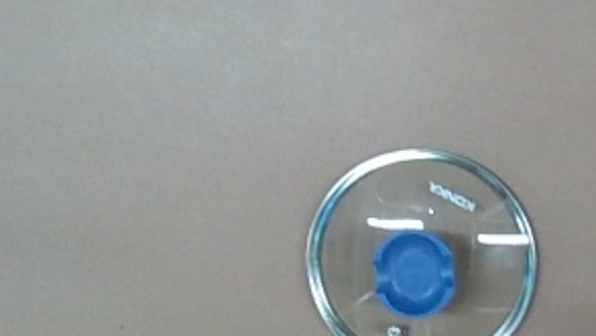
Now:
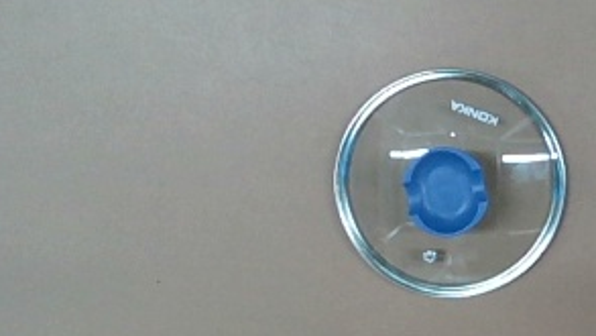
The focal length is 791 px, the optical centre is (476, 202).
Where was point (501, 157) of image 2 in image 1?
[476, 238]
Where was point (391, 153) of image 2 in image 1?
[369, 221]
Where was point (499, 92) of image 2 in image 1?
[478, 177]
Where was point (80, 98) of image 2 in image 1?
[65, 138]
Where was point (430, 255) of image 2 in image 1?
[394, 331]
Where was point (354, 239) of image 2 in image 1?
[322, 307]
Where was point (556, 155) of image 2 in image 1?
[528, 242]
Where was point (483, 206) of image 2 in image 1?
[450, 291]
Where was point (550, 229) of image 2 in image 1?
[517, 314]
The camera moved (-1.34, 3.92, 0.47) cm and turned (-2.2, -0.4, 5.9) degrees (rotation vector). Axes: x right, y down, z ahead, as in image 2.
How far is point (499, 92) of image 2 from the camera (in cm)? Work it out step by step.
Match in image 1: (478, 177)
Lens distortion: small
Without the rotation = (478, 177) rotated by (2.2, 0.4, -5.9) degrees = (479, 146)
Parallax in y = 146 - 92 = 54 px
Pixels from centre = 146 - 202 = -56 px
Depth = (focal length * move down - pixels from centre * move ahead) / parallax = (791 * 3.92 - (-56) * 0.47) / 54 = (3100.72 - (-26.32)) / 54 = 3127.04 / 54 = 57.9 cm
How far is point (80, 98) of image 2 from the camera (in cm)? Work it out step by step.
Match in image 1: (65, 138)
Lens distortion: small
Without the rotation = (65, 138) rotated by (2.2, 0.4, -5.9) degrees = (65, 150)
Parallax in y = 150 - 98 = 52 px
Pixels from centre = 150 - 202 = -52 px
Depth = (focal length * move down - pixels from centre * move ahead) / parallax = (791 * 3.92 - (-52) * 0.47) / 52 = (3100.72 - (-24.44)) / 52 = 3125.16 / 52 = 60.1 cm
